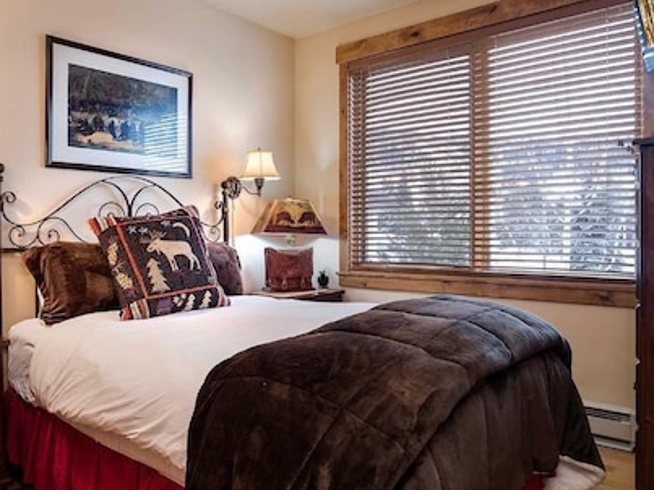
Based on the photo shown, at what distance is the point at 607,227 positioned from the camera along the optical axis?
296cm

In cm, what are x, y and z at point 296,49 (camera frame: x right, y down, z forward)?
(-26, -159, 432)

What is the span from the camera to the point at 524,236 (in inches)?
128

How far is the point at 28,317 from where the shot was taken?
259 cm

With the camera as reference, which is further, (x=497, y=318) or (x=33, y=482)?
(x=33, y=482)

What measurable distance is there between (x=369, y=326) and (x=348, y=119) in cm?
271

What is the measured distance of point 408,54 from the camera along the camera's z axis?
146 inches

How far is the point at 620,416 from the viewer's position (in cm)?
289

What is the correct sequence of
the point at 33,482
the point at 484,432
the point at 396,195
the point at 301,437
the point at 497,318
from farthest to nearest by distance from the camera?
the point at 396,195, the point at 33,482, the point at 497,318, the point at 484,432, the point at 301,437

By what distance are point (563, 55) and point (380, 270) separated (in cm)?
175

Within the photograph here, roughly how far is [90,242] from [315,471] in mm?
2193

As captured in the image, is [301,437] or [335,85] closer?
[301,437]

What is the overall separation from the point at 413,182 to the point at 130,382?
8.47ft

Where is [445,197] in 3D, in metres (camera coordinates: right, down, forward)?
(0.78, -0.32, 3.57)

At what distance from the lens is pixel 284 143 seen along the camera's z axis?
4.23 m

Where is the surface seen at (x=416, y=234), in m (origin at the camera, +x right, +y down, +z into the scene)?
(0.61, -0.07, 3.70)

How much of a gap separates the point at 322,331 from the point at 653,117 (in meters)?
2.29

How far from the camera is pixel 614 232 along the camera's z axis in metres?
2.94

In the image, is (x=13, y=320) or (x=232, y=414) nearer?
(x=232, y=414)

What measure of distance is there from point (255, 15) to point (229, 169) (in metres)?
1.14

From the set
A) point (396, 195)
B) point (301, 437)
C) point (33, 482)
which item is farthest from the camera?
point (396, 195)

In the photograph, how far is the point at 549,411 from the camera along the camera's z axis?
186cm

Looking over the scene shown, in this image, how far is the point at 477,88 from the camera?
342cm
